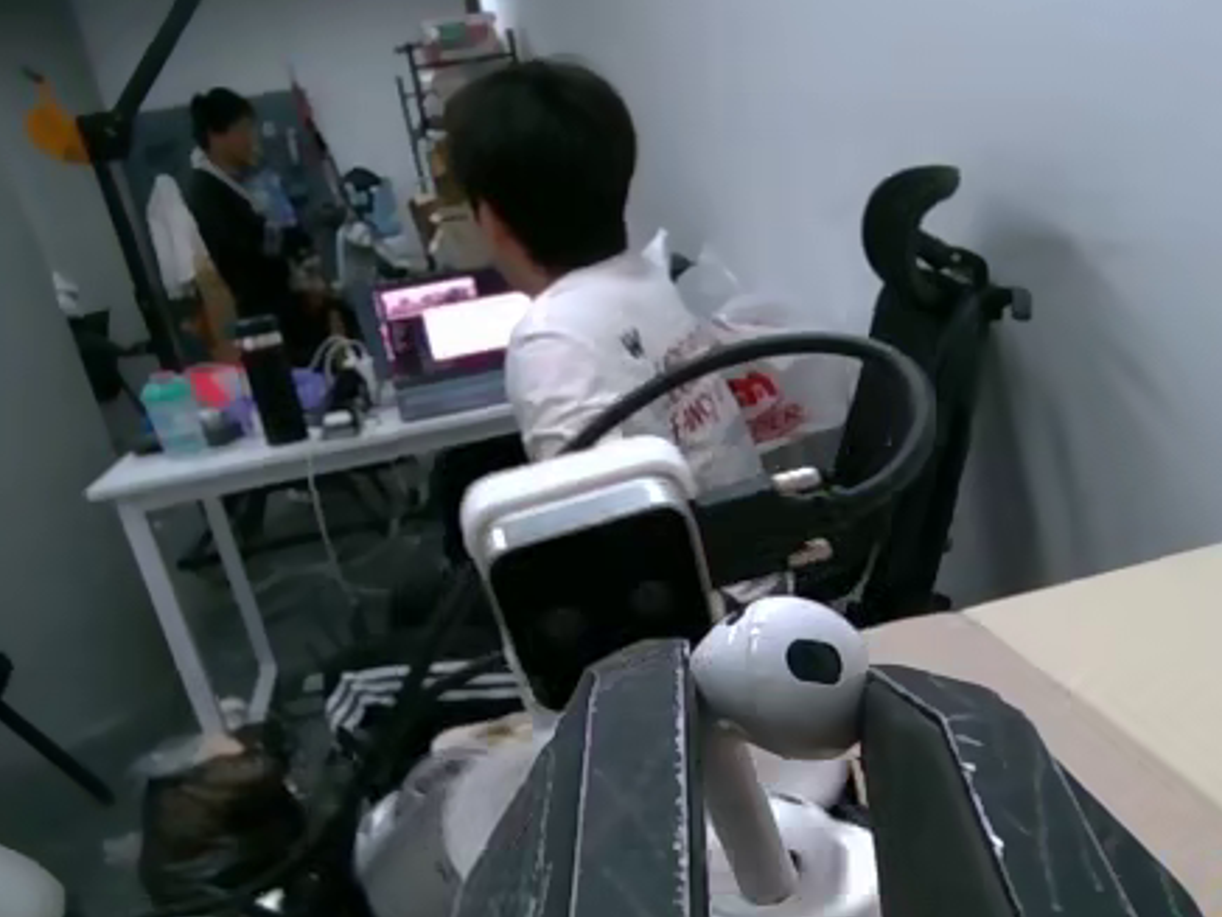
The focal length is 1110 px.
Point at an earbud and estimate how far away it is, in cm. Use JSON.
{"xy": [783, 668], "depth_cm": 9.7}
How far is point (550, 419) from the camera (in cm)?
119.4
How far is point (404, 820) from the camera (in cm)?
31.6
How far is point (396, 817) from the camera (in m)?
0.32
